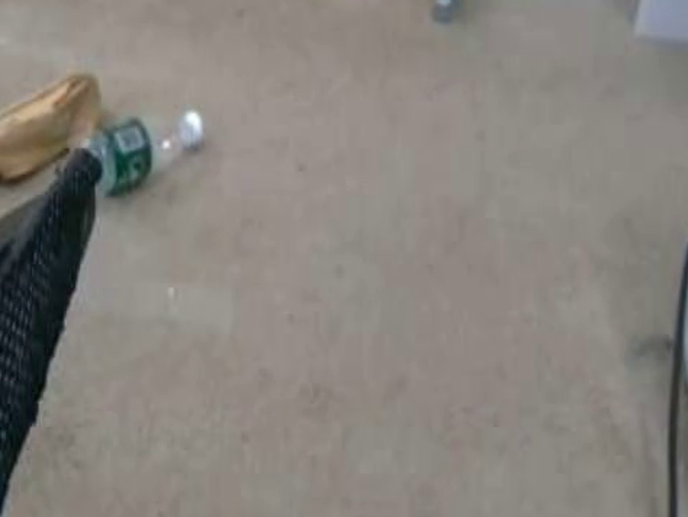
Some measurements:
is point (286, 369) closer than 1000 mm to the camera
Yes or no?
yes

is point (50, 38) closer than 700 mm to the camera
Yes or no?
no

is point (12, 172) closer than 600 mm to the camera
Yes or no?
no

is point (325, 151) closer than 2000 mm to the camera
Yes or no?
yes

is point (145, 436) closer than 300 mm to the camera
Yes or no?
no

